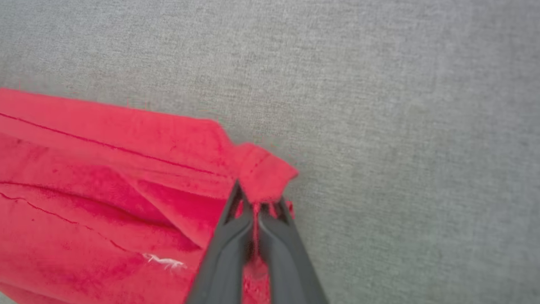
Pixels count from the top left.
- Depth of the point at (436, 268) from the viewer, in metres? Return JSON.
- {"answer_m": 0.135}
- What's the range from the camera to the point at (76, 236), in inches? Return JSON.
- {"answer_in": 6.8}
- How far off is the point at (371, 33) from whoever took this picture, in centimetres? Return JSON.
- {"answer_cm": 16.7}
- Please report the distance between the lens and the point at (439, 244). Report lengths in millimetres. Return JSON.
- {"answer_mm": 137}
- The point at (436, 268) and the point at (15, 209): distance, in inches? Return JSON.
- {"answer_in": 10.9}
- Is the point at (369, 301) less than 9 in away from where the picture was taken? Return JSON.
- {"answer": true}
